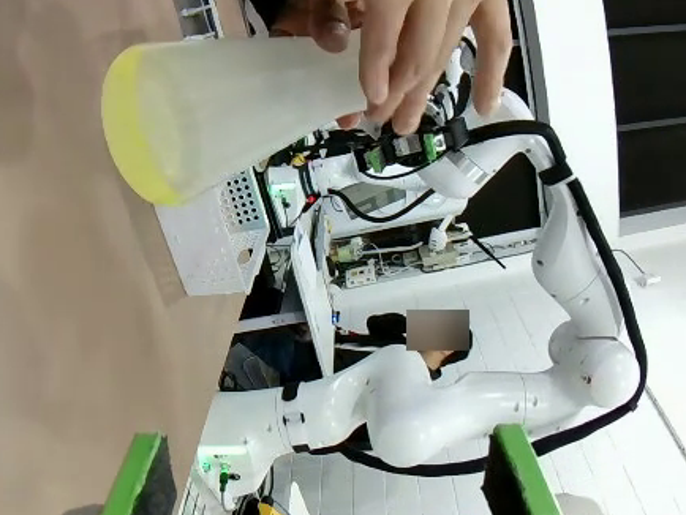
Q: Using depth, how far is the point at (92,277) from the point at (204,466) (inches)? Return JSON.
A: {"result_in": 20.3}
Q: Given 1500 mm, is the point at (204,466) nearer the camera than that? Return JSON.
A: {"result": true}
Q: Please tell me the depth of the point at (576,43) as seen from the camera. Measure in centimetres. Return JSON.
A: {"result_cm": 397.9}
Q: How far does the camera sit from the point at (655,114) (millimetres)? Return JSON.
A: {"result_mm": 4326}
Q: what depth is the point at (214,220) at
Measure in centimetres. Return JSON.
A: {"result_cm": 59.9}
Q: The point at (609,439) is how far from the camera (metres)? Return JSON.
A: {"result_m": 3.026}
